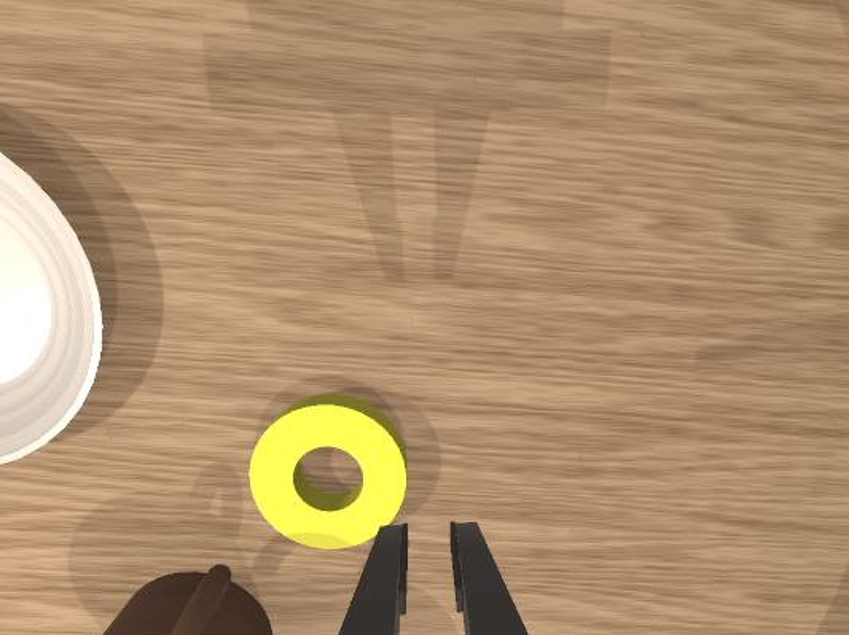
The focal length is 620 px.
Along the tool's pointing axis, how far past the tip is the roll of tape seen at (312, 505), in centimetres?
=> Roughly 10.9 centimetres ahead of the tips.
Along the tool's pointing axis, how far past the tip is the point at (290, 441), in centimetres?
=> Roughly 10.7 centimetres ahead of the tips.
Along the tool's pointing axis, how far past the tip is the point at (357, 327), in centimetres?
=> Roughly 12.6 centimetres ahead of the tips.
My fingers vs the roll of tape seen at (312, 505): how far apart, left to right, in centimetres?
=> From here, 5.2 centimetres to the left.
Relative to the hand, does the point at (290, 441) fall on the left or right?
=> I'd say left.
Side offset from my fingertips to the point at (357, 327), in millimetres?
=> Just about 30 millimetres to the left.
